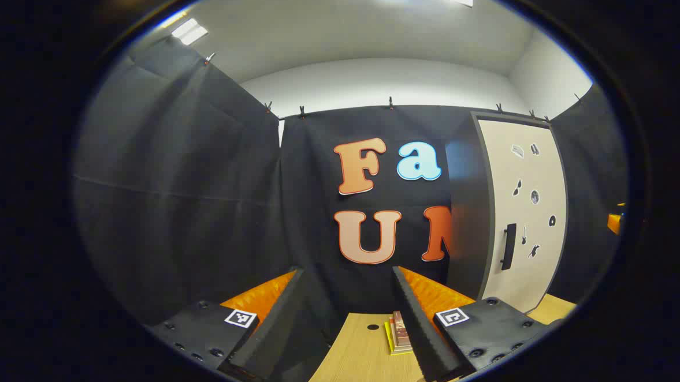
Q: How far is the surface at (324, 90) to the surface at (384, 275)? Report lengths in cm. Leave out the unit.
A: 164.5
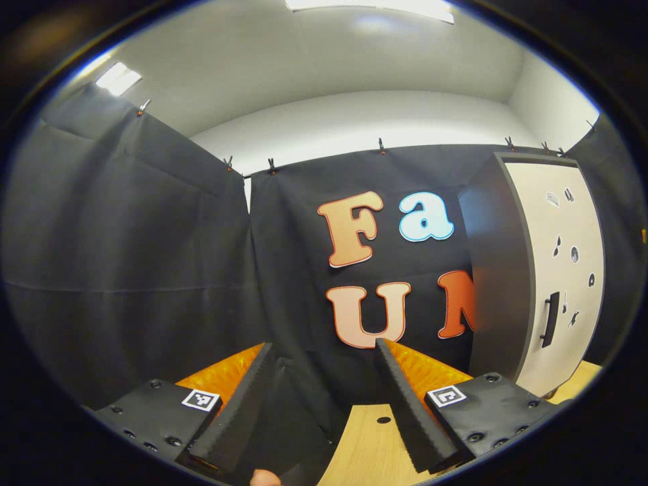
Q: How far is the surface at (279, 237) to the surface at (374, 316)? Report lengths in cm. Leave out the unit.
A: 57.2
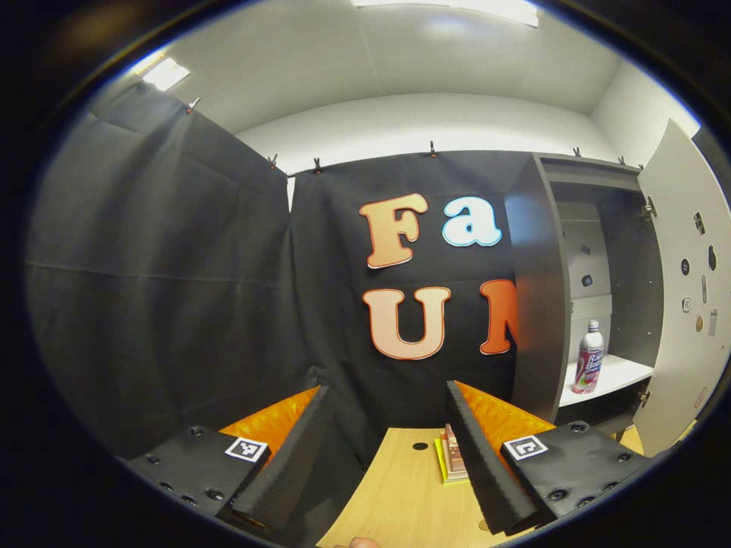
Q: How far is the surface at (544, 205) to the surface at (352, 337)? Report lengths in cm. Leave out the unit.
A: 86.5
